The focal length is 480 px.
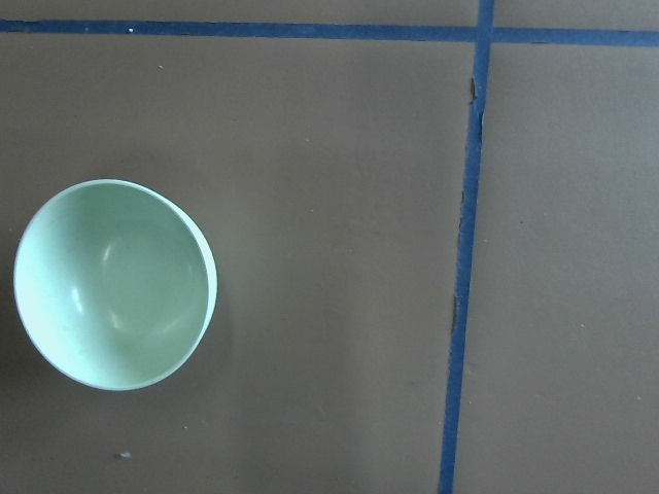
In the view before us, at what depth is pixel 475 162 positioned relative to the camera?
0.330 m

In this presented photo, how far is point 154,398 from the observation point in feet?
1.210

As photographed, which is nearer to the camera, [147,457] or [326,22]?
[326,22]

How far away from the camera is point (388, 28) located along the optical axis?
0.330 metres

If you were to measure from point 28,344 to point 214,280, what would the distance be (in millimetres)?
184

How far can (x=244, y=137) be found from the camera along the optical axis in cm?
34.7

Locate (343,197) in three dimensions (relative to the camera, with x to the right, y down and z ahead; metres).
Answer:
(0.009, -0.035, 0.342)

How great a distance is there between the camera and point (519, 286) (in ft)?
1.089

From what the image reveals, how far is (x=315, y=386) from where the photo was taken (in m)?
0.353

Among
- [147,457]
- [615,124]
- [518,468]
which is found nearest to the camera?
[615,124]

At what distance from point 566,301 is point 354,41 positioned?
23.3cm

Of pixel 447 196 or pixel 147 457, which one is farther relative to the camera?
pixel 147 457

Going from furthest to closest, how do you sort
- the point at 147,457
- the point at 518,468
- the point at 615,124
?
the point at 147,457 → the point at 518,468 → the point at 615,124

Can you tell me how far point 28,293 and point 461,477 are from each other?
32.9cm

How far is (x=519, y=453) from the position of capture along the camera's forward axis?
33.9 centimetres

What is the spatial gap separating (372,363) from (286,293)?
8.1cm

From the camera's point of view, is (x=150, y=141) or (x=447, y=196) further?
(x=150, y=141)

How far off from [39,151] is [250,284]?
0.194 m

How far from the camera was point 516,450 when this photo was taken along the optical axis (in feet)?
1.113

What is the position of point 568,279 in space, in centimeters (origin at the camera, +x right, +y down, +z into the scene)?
(16.4, 2.3, 32.8)

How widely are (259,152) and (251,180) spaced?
0.021 m

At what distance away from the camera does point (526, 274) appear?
1.085ft

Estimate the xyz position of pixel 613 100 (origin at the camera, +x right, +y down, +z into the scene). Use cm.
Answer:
(18.8, -9.7, 31.7)
